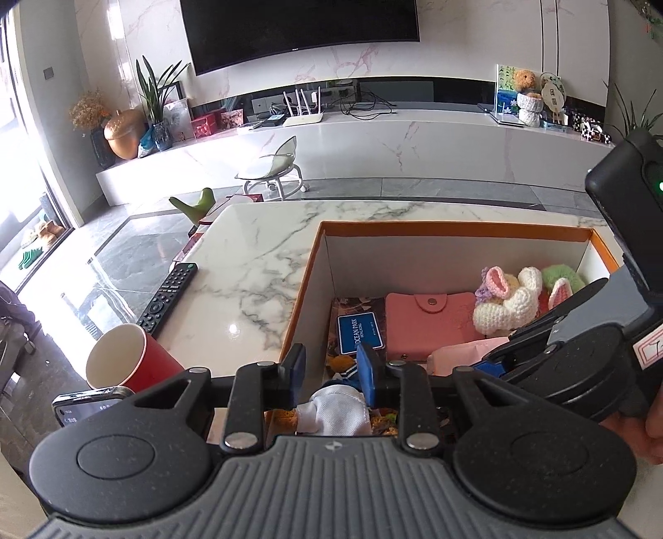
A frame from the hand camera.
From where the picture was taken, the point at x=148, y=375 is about 0.23 metres away.
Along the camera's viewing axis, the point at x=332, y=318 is 0.32 metres out.
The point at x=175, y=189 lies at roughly 1.73 metres from the camera.
